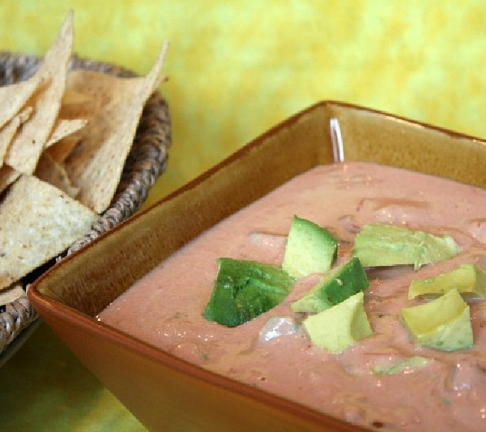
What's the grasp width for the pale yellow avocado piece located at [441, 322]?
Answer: 0.017 m
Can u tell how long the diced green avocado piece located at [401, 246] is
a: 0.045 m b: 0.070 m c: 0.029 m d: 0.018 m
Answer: c
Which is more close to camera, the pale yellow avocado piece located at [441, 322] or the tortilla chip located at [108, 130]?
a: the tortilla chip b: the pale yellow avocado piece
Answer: b
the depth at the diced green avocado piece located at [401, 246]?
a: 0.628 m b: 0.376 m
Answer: b
